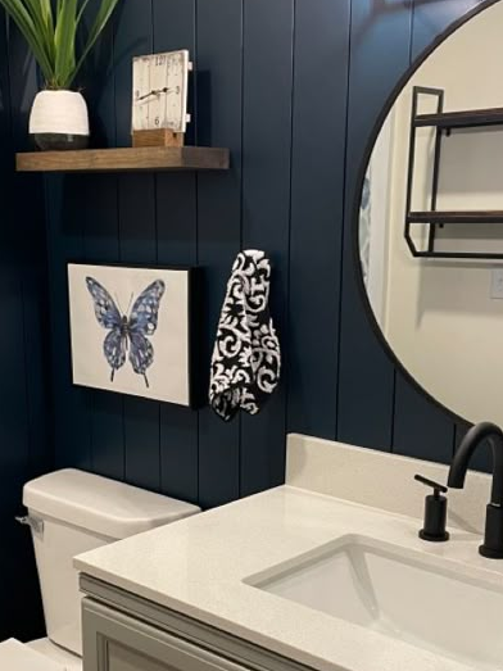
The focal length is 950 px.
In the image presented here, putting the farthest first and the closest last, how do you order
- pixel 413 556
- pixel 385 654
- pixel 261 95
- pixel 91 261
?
pixel 91 261, pixel 261 95, pixel 413 556, pixel 385 654

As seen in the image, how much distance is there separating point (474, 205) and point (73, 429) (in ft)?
4.03

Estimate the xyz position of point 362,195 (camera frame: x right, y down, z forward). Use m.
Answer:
(0.20, -0.26, 1.81)

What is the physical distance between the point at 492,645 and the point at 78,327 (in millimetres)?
1268

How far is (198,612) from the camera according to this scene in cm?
137

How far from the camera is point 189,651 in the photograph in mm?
1392

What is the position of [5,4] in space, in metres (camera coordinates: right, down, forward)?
(-0.53, -0.71, 2.12)

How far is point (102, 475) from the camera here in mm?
2380

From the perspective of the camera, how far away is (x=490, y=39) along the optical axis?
1631mm

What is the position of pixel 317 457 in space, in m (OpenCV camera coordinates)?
(0.13, 0.25, 1.92)

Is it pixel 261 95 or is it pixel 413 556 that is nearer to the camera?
pixel 413 556

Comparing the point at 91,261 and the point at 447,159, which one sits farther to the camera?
the point at 91,261

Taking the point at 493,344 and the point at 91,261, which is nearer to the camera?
the point at 493,344

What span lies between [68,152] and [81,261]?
12.2 inches

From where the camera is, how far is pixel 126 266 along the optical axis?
220 centimetres

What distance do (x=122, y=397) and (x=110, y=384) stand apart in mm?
45

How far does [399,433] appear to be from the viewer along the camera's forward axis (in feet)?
5.93

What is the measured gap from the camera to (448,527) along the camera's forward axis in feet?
5.67

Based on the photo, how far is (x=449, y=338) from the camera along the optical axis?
173 centimetres

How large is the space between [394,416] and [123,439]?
0.78 metres

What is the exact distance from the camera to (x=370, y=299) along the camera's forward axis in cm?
182

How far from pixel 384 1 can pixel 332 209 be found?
1.21 ft

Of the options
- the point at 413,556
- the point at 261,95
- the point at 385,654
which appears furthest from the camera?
the point at 261,95
